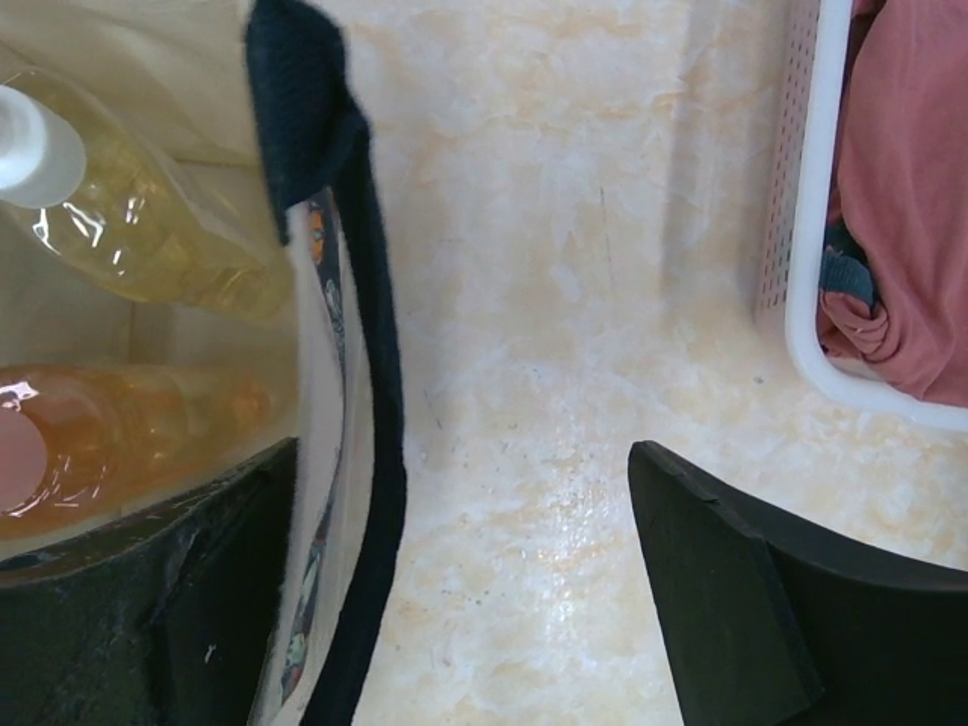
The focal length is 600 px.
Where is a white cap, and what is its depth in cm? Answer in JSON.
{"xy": [41, 150], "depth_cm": 16.6}
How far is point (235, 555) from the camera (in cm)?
10.5
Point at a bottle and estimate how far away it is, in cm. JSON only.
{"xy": [85, 188], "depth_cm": 18.5}
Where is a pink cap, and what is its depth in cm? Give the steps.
Pixel: (24, 484)
Edges: (23, 415), (23, 501)
Span in the image = 501 - 415 = 86 px
Physical span: about 2.4 cm
Depth = focal length * physical span / span in the image = 600 * 2.4 / 86 = 16.7 cm
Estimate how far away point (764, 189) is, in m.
0.368
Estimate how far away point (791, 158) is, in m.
0.320
